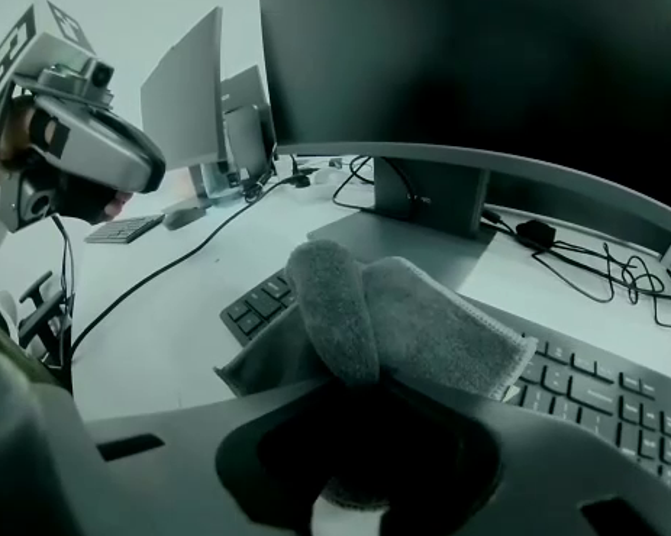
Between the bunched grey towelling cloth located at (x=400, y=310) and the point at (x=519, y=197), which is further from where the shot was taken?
point at (x=519, y=197)
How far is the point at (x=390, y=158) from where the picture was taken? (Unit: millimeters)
285
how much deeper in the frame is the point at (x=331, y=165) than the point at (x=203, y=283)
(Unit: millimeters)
537
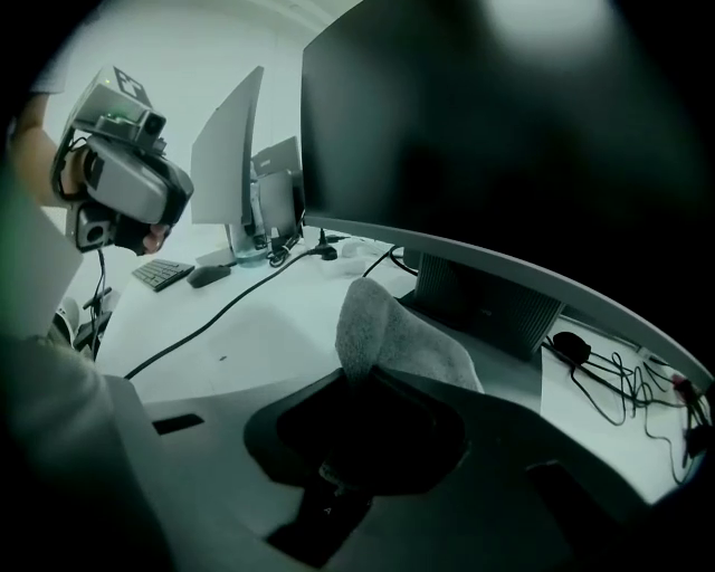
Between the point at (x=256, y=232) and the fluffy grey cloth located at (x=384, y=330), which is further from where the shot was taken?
point at (x=256, y=232)
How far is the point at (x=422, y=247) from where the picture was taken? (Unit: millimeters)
140
